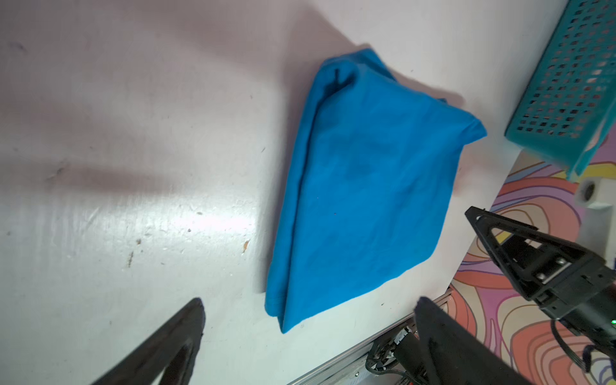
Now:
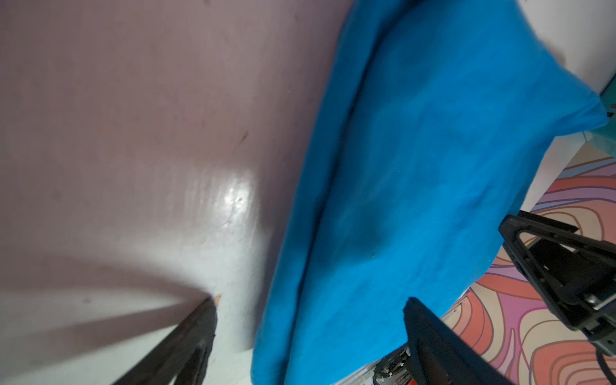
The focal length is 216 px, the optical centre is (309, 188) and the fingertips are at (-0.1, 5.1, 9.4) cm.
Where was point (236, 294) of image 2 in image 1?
[256, 243]
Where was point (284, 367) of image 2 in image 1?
[286, 292]
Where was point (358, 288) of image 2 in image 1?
[329, 241]
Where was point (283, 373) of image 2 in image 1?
[285, 297]
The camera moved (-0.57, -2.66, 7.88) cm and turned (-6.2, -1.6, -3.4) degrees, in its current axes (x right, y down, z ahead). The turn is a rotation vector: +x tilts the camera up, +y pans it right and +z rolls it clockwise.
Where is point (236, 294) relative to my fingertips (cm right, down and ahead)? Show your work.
Same point in image 1: (256, 243)
Lens distortion: small
Corrected for the turn = (256, 243) rotated by (6.2, 1.6, 3.4) degrees = (261, 215)
Parallax in y = 215 - 294 = -79 px
Pixels from centre = 215 - 188 = 27 px
Depth = (focal length * move down - pixels from centre * move ahead) / parallax = (216 * (-2.66) - 27 * 7.88) / (-79) = (-574.56 - 212.76) / (-79) = -787.32 / (-79) = 10.0 cm
Right of the camera ≈ -3.4 cm
Down from the camera ≈ 4.6 cm
From the fingertips = (right, down, depth) - fingertips = (-3.4, 4.6, 10.0) - (-0.1, 5.1, 9.4) = (-3.3, -0.5, 0.6) cm
Between the fingers? maybe
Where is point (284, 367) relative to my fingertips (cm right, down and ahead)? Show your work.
Same point in image 1: (286, 292)
Lens distortion: small
Corrected for the turn = (286, 292) rotated by (6.2, 1.6, 3.4) degrees = (288, 263)
Parallax in y = 263 - 367 = -104 px
Pixels from centre = 263 - 188 = 75 px
Depth = (focal length * move down - pixels from centre * move ahead) / parallax = (216 * (-2.66) - 75 * 7.88) / (-104) = (-574.56 - 591) / (-104) = -1165.56 / (-104) = 11.2 cm
Right of the camera ≈ -1.3 cm
Down from the camera ≈ 8.7 cm
From the fingertips = (right, down, depth) - fingertips = (-1.3, 8.7, 11.2) - (-0.1, 5.1, 9.4) = (-1.2, 3.6, 1.8) cm
Between the fingers? no
